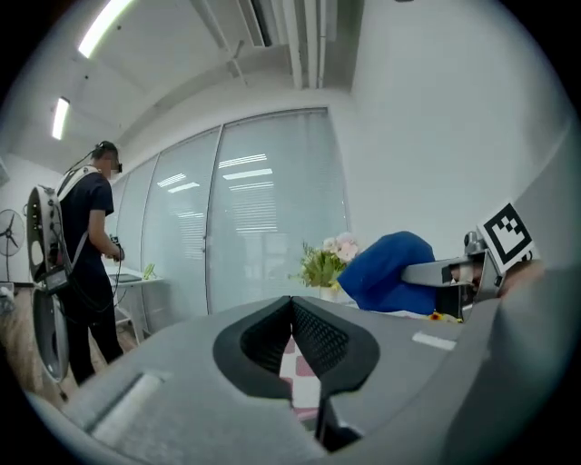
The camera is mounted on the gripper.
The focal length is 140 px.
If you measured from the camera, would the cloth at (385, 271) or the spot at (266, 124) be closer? the cloth at (385, 271)
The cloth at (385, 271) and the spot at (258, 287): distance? 34.9in
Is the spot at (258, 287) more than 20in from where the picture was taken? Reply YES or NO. YES
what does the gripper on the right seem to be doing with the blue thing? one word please holding
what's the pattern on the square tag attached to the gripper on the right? black and white blocky marker
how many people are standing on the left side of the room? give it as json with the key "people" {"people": 1}
